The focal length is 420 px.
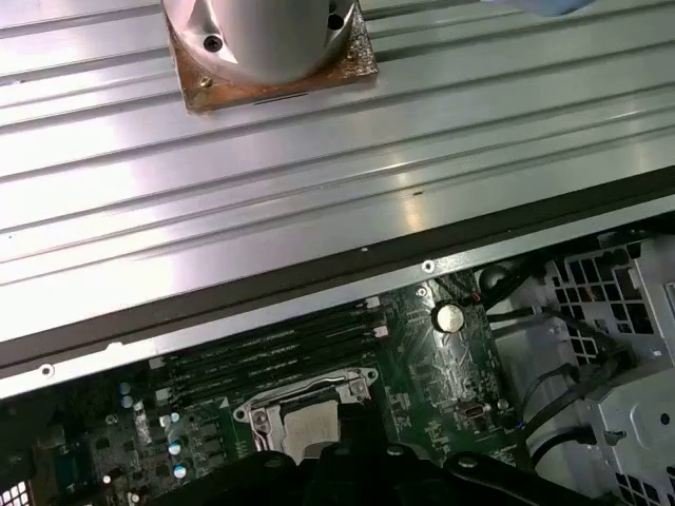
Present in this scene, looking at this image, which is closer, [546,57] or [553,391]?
[553,391]

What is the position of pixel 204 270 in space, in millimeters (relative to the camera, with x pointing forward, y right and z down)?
(320, -100, 10)

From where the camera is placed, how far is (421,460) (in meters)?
0.111

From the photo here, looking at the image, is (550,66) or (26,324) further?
(550,66)

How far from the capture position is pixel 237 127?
336 millimetres

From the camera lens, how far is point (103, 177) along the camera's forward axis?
1.046 ft

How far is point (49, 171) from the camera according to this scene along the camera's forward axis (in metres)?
0.314

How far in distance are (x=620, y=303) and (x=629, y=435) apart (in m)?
0.081

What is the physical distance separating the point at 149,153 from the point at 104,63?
0.084 meters

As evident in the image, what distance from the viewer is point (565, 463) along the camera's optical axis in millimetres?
316

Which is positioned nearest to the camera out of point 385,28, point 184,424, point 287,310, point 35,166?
point 287,310

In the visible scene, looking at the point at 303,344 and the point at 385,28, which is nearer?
the point at 303,344

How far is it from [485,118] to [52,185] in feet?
1.161

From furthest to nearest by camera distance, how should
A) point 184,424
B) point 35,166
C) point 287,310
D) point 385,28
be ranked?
point 385,28
point 35,166
point 184,424
point 287,310

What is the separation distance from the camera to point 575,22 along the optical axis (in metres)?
0.383

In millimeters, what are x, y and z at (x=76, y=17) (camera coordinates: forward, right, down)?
(334, -209, -194)

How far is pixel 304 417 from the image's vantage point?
281 millimetres

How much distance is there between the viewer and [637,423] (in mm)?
229

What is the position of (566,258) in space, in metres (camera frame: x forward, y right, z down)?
(0.304, 0.169, 0.001)

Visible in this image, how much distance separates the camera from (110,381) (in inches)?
10.99

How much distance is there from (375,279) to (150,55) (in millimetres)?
299

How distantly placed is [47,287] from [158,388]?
4.77 inches

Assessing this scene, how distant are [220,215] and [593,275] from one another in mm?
272
